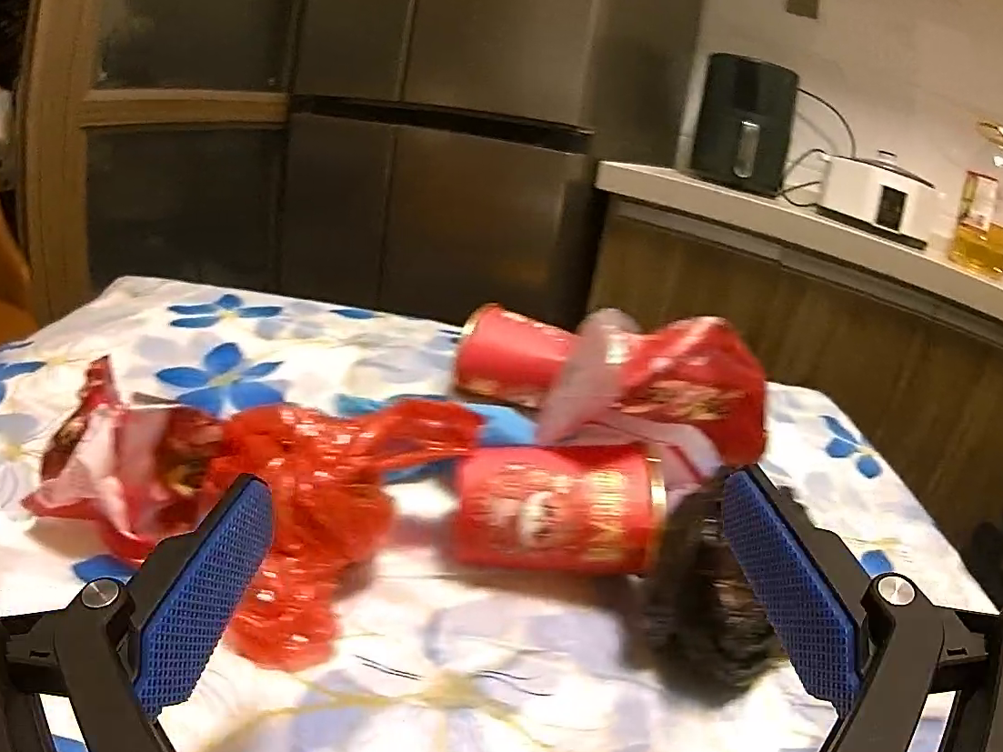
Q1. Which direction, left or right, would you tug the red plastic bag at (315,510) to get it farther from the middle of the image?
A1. Left.

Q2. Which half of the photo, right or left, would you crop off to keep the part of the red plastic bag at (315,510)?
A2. Right.

